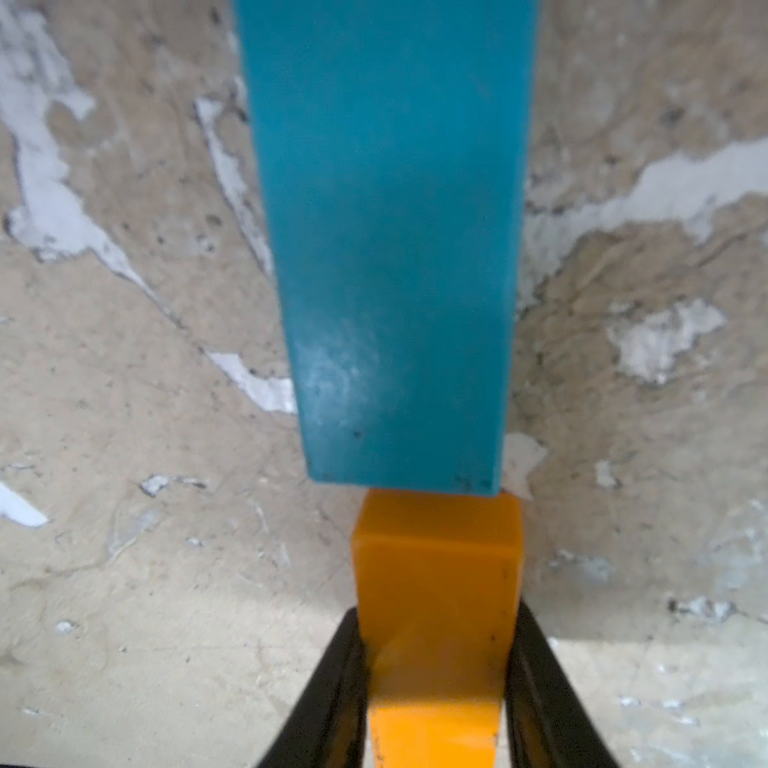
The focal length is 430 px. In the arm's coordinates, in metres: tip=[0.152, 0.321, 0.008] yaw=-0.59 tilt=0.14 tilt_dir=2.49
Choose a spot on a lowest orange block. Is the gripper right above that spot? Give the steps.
Lowest orange block: pixel (436, 578)
Going straight down, the gripper lands at: (435, 628)
Gap right in the image ≈ 0.002 m
Gap up in the image ≈ 0.028 m
Image right, in the arm's axes = (cos(yaw), sin(yaw)) = (cos(-0.59), sin(-0.59)) = (0.831, -0.556)
Image up, in the arm's axes = (-sin(yaw), cos(yaw)) = (0.556, 0.831)
Move = gap right * image right + gap up * image up = 0.002 * (0.831, -0.556) + 0.028 * (0.556, 0.831) = (0.017, 0.022) m
Goal = tip + move = (0.152, 0.321) + (0.017, 0.022) = (0.169, 0.343) m
Distance to move = sqrt(0.017^2 + 0.022^2) = 0.028 m
Lined up (within 0.02 m)? 0.028 >= 0.02, so no
